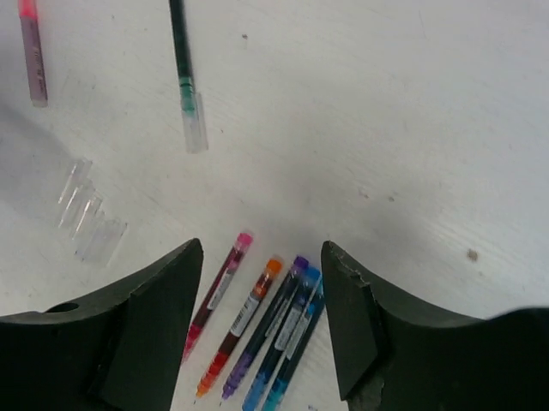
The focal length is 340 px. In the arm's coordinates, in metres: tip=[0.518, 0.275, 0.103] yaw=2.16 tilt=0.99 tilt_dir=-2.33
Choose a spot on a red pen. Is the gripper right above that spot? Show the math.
Red pen: pixel (273, 267)
Where the gripper would land: (302, 243)
Error right in the image ≈ -0.019 m
Error up in the image ≈ -0.016 m
Image right, in the arm's axes = (cos(yaw), sin(yaw)) = (cos(2.16), sin(2.16)) = (-0.556, 0.831)
Image up, in the arm's axes = (-sin(yaw), cos(yaw)) = (-0.831, -0.556)
Move = error right × image right + error up × image up = -0.019 × (-0.556, 0.831) + (-0.016) × (-0.831, -0.556) = (0.024, -0.007) m
New position = tip + move = (0.518, 0.275) + (0.024, -0.007) = (0.542, 0.268) m
Distance to move = √(0.024² + (-0.007)²) = 0.025 m
Lined up (within 0.02 m)? 0.025 ≥ 0.02, so no
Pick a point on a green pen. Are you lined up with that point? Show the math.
Green pen: pixel (191, 98)
Where the gripper would land: (302, 243)
Error right in the image ≈ -0.082 m
Error up in the image ≈ 0.105 m
Image right, in the arm's axes = (cos(yaw), sin(yaw)) = (cos(2.16), sin(2.16)) = (-0.556, 0.831)
Image up, in the arm's axes = (-sin(yaw), cos(yaw)) = (-0.831, -0.556)
Move = error right × image right + error up × image up = -0.082 × (-0.556, 0.831) + 0.105 × (-0.831, -0.556) = (-0.042, -0.127) m
New position = tip + move = (0.518, 0.275) + (-0.042, -0.127) = (0.476, 0.148) m
Distance to move = √((-0.042)² + (-0.127)²) = 0.134 m
Lined up (within 0.02 m)? 0.134 ≥ 0.02, so no
